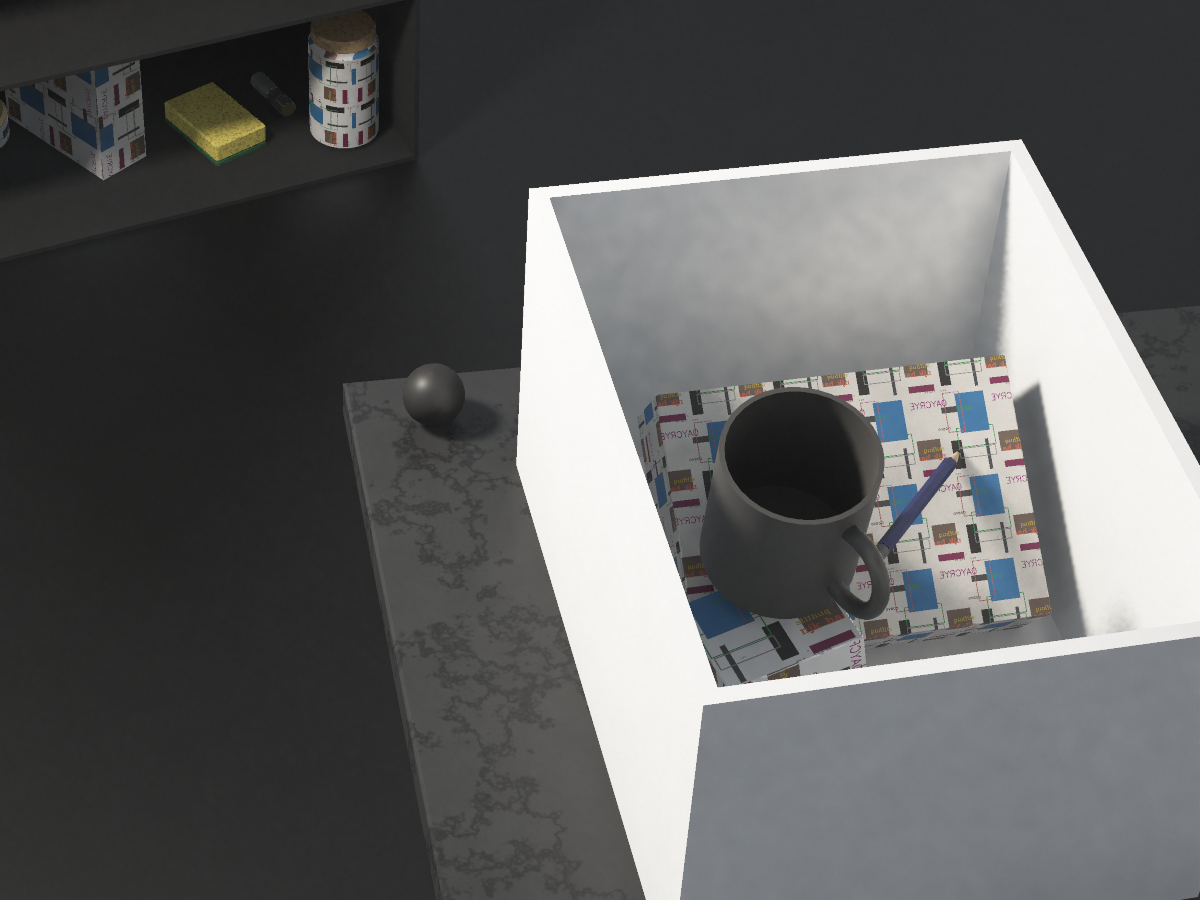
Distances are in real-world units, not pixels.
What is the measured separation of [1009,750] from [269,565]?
124.0 centimetres

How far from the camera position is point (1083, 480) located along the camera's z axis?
161.5 centimetres

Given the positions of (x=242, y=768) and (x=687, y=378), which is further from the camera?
(x=242, y=768)

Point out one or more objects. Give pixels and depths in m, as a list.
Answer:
- ball [433, 394]: 1.761 m
- mug [801, 479]: 1.587 m

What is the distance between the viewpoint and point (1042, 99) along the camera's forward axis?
313.1 cm

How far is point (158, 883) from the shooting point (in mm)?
2281

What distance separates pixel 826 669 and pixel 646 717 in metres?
0.13

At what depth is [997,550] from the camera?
163.0 centimetres

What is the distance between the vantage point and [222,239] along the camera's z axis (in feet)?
9.44

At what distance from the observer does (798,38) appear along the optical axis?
3191 mm

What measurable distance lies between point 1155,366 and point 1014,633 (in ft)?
0.91

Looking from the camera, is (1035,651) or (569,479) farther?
(569,479)

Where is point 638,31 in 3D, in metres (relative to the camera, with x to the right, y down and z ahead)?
(0.044, -0.474, 3.184)

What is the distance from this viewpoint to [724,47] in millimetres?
3171

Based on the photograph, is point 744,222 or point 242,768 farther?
point 242,768

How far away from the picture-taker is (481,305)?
2.83 m

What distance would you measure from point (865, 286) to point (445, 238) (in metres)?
1.23

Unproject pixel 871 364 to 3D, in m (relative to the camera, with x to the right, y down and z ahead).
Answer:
(0.170, -0.054, 1.764)
